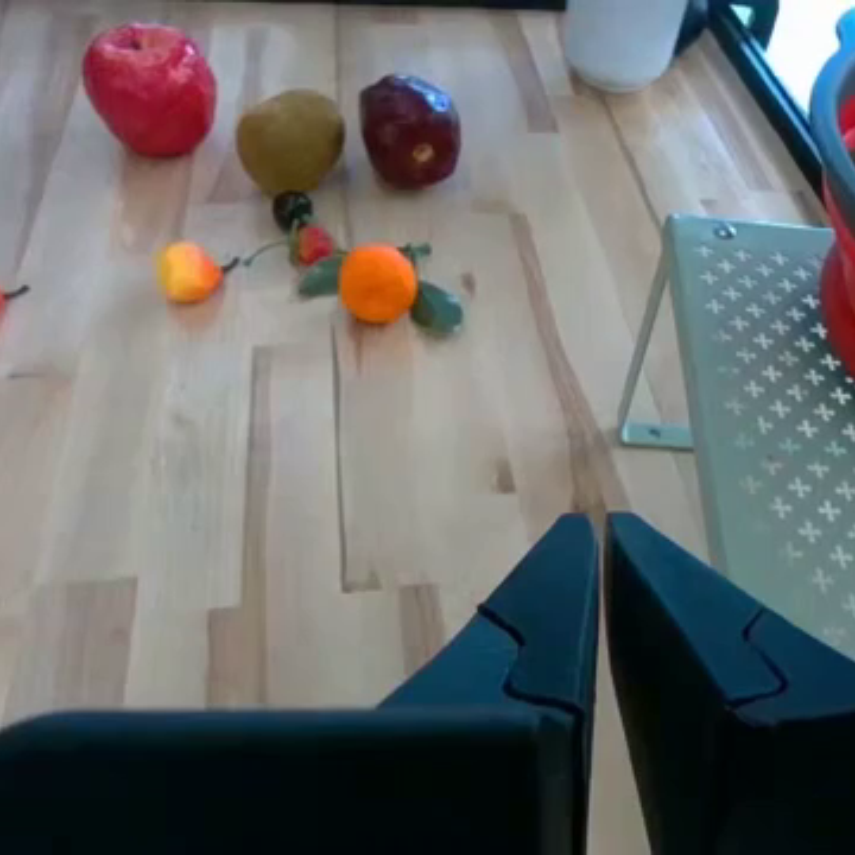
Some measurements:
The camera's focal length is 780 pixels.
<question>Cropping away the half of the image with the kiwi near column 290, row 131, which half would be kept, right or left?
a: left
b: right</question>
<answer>b</answer>
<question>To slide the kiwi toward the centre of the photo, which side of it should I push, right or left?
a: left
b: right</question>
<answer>a</answer>
